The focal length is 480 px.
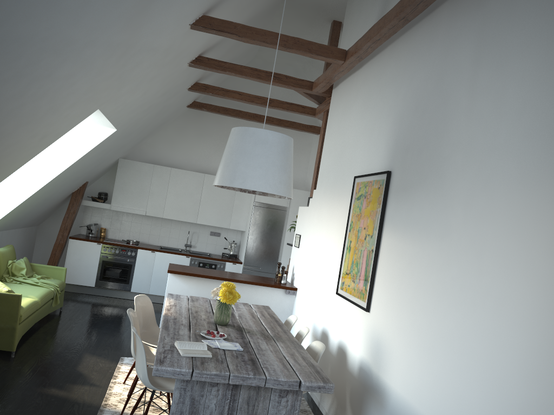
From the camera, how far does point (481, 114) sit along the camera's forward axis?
2.87 meters

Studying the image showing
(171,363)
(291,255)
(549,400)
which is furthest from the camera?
(291,255)

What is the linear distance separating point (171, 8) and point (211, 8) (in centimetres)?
84

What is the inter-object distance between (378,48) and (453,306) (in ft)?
9.66

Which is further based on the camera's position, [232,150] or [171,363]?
[232,150]

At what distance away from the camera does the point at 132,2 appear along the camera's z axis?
11.1 feet

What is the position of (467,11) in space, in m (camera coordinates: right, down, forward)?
(1.28, -1.32, 3.23)

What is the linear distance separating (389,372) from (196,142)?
257 inches

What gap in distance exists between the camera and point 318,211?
5.93 meters

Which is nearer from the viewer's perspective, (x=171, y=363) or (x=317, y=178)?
(x=171, y=363)

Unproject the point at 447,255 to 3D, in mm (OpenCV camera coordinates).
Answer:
(1053, 295, 2960)

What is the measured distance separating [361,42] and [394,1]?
0.52 meters

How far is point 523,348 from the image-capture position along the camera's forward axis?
7.27 ft

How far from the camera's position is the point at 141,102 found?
6.06 metres

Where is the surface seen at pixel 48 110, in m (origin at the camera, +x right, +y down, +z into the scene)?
(-1.92, -0.82, 4.05)

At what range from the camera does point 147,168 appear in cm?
843

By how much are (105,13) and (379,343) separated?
3.08 meters

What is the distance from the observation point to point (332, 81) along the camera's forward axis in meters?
5.71

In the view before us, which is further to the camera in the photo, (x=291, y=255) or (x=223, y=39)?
(x=291, y=255)

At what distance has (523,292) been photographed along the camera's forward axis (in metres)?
2.28

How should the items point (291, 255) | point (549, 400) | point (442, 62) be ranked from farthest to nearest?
point (291, 255) → point (442, 62) → point (549, 400)

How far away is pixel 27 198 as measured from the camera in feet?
20.3

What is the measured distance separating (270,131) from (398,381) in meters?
2.11
